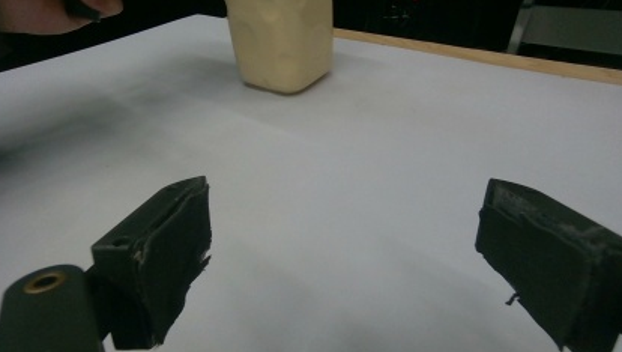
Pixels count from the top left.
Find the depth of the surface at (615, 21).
121.3 centimeters

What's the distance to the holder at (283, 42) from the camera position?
28.9 centimeters

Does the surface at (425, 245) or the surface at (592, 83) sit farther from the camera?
The surface at (592, 83)

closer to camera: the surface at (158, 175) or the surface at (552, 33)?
The surface at (158, 175)

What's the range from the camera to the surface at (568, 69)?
37.7 centimeters

